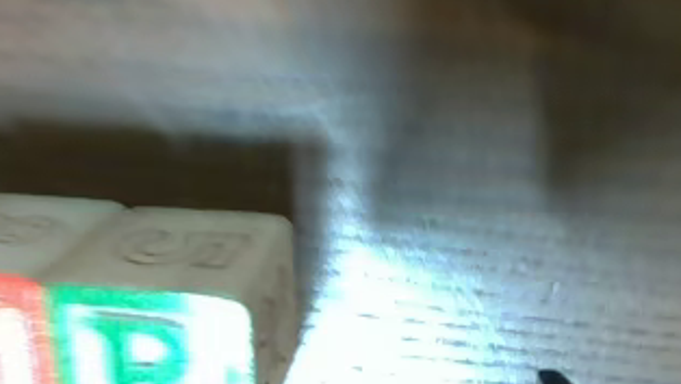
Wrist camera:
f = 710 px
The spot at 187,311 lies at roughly 9.9 centimeters from the camera.
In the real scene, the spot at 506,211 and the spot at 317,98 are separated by 3.7 centimeters, point to point.
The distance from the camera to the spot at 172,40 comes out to 11.8 centimeters.
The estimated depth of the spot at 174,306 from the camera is 9.9 centimeters.
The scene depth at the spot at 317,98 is 11.7 centimeters.
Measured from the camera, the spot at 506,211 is 11.8 centimeters away.
